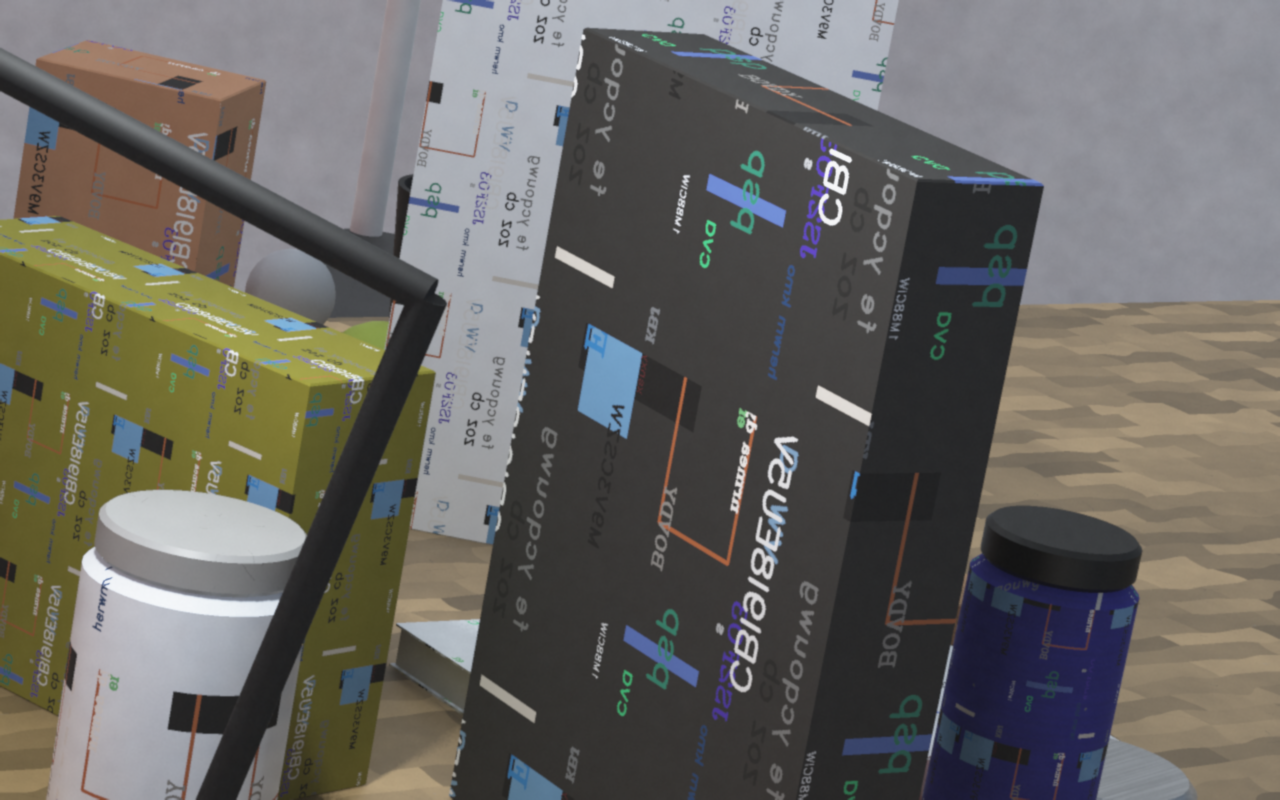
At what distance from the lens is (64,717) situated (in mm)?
1566

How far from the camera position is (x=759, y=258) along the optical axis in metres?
1.544

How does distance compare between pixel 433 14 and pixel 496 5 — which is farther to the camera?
pixel 433 14

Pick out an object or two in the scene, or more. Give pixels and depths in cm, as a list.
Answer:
- jar (170, 646): 153.3 cm
- ball (294, 284): 229.1 cm

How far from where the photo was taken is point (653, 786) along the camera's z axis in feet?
5.238

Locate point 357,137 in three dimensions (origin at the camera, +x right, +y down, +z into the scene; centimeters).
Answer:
(-30.0, -27.8, 479.5)

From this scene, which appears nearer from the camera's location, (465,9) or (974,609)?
(974,609)

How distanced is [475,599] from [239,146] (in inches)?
10.87

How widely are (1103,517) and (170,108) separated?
52.5 cm

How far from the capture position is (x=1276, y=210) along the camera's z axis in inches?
185.22

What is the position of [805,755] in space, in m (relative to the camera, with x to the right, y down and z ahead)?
(0.056, 0.120, 1.523)

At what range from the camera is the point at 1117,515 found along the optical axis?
2270 millimetres

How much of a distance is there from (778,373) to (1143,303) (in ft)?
4.100

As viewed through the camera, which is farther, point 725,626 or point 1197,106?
point 1197,106

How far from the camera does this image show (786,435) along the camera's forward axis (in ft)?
5.024

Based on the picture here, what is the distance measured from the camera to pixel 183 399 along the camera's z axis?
5.440 ft

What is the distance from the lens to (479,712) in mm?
1691

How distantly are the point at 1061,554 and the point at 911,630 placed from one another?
0.419 feet
